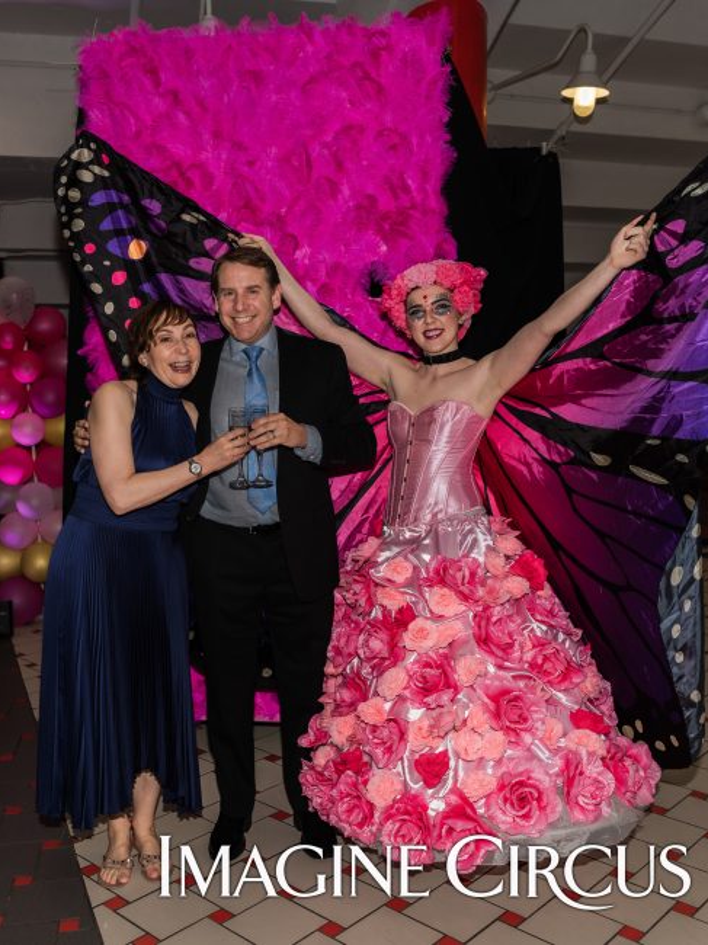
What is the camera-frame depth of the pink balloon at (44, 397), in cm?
492.6
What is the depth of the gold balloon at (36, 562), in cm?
494.9
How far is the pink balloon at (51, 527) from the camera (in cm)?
495.7
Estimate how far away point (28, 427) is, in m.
4.828
